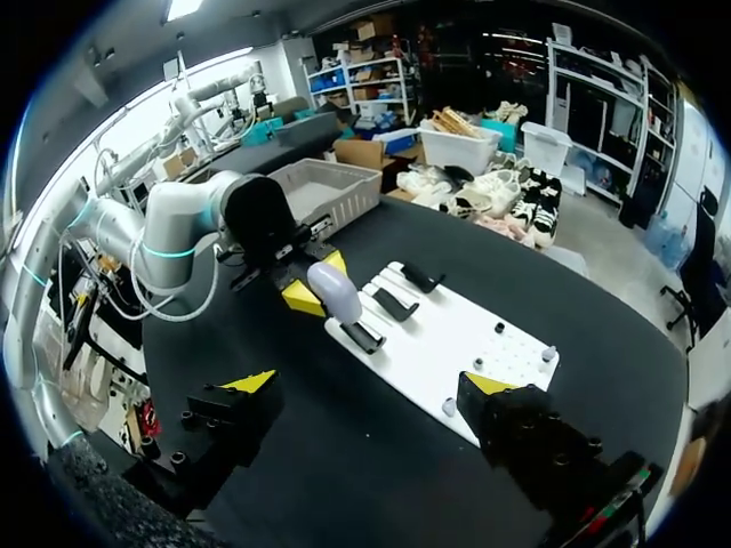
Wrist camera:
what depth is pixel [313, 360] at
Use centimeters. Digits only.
31.1
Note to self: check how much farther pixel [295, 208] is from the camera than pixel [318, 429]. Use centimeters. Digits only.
36.2
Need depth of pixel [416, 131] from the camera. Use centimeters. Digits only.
198.3
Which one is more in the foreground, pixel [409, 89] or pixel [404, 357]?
pixel [404, 357]
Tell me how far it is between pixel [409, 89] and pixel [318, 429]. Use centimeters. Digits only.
381.2
